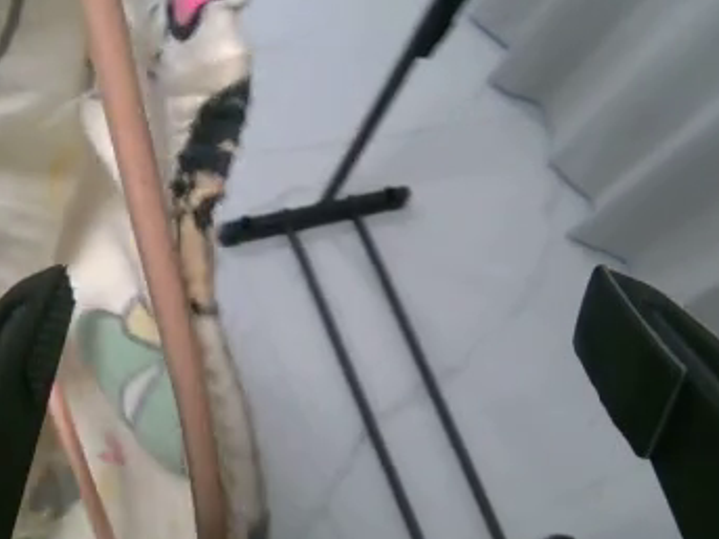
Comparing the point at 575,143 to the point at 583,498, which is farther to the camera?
the point at 575,143

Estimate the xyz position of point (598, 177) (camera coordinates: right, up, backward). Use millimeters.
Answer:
(500, 193, -1518)

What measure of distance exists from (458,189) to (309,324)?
471 millimetres

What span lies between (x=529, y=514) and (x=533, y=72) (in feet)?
3.089

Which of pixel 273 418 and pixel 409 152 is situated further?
pixel 409 152

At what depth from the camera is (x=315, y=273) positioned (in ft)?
4.117

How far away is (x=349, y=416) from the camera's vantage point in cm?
115.9

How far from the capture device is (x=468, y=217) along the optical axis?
1.444m

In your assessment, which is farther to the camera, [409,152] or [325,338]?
[409,152]

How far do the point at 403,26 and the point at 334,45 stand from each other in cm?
19.7

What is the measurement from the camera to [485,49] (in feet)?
5.496

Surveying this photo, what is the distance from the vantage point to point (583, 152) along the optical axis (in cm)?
151.6

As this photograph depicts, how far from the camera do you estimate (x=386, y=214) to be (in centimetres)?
137.3

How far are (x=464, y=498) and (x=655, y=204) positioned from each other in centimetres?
67.7

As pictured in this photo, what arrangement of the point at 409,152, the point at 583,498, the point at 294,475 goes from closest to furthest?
1. the point at 294,475
2. the point at 583,498
3. the point at 409,152

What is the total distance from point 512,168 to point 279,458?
834 mm

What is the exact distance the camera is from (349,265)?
1288 millimetres

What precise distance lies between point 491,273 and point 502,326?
11.3 centimetres

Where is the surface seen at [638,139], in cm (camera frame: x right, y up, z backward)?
(54.5, 25.4, -142.6)

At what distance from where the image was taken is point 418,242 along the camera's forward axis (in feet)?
4.508

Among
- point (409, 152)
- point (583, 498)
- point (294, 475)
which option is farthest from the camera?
point (409, 152)

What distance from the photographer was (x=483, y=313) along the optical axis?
1.353 m

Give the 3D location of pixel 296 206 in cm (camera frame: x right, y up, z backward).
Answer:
(-12.3, 11.9, -130.0)
